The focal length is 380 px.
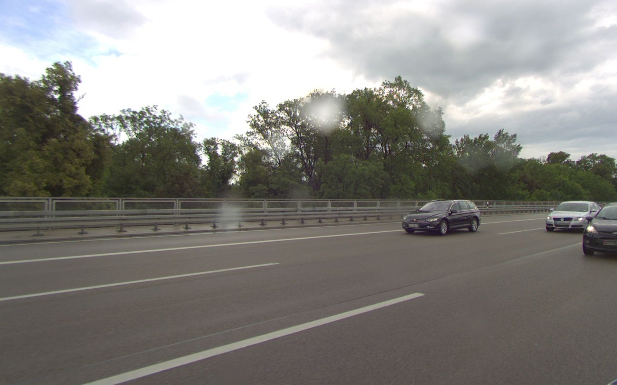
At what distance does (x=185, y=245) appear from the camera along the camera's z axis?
11392 mm

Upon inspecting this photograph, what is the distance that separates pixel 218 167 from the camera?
3084 inches

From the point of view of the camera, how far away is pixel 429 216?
15.7 meters

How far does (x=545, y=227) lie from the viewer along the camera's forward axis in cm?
1986

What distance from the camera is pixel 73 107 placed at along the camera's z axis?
32.1 metres

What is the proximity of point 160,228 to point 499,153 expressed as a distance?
4461 cm

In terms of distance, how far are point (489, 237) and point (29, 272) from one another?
14111mm

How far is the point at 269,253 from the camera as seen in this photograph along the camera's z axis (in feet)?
32.9

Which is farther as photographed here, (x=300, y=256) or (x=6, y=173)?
(x=6, y=173)

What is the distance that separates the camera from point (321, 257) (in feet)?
30.4

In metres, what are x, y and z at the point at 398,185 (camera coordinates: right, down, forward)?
(9.83, -0.72, 40.88)

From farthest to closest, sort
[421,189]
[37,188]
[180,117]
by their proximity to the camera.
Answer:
[180,117] > [421,189] > [37,188]

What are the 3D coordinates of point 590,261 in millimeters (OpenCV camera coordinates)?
(6693, 1589, 8783)

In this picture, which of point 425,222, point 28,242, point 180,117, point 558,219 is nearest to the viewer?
point 28,242

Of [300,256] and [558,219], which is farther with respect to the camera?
[558,219]

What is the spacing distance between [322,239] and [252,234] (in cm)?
295

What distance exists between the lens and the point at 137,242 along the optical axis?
12.2m

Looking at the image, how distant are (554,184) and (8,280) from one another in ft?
290

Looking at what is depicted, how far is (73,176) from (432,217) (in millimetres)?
28340

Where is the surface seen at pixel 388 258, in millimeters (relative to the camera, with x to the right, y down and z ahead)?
(1980, 1556, 9225)

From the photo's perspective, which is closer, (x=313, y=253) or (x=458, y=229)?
(x=313, y=253)

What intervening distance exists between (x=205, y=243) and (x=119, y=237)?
3.89 metres

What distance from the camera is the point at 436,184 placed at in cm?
4328
